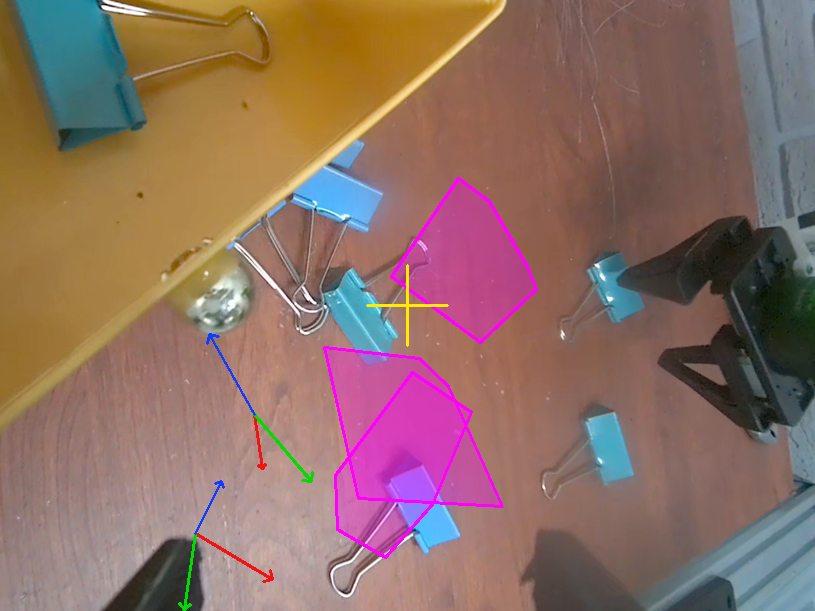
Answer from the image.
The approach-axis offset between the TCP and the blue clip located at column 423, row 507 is 15.2 cm.
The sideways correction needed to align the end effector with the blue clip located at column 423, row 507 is 3.1 cm to the right.
